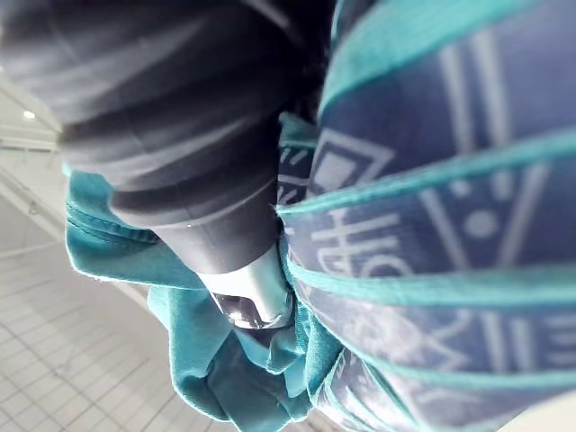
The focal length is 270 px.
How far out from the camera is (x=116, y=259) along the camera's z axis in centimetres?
9.2

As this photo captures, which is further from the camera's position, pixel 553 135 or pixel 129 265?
pixel 129 265

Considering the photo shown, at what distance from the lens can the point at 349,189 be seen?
49 mm

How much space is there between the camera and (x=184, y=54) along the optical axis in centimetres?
4.3

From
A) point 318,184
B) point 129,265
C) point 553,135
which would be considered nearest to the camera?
point 553,135

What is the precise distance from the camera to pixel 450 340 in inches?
1.73

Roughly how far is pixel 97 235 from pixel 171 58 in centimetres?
7.3

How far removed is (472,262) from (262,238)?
1.69 inches

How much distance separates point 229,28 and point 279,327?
0.083 m

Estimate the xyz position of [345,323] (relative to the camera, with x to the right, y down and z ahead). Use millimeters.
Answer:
(15, 23, 63)

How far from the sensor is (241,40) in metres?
0.046

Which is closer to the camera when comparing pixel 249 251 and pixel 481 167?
pixel 481 167

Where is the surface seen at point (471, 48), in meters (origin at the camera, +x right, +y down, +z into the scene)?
(0.025, -0.023, 0.035)

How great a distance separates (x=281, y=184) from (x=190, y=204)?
2.1 cm

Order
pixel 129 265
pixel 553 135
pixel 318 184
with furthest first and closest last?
pixel 129 265 → pixel 318 184 → pixel 553 135

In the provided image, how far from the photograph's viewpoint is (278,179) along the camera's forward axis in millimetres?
63

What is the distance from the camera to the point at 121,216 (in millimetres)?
61

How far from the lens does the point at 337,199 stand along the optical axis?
0.168 ft

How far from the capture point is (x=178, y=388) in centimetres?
10.5

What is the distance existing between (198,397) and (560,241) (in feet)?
0.396

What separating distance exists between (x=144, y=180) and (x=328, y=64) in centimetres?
4.4

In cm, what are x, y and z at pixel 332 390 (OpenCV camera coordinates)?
(1.5, 4.9, 8.0)

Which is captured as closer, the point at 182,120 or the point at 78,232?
the point at 182,120
